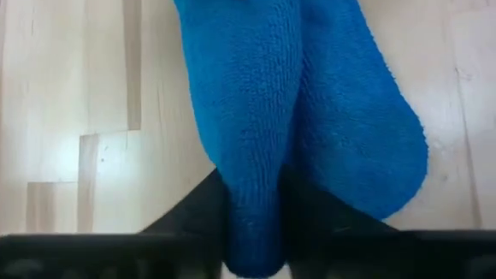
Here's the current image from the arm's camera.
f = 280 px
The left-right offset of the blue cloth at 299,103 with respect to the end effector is 1.9 cm right.
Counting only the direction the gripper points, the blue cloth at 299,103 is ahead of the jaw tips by 0.7 cm.
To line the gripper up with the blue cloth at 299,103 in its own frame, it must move 2.7 cm up.
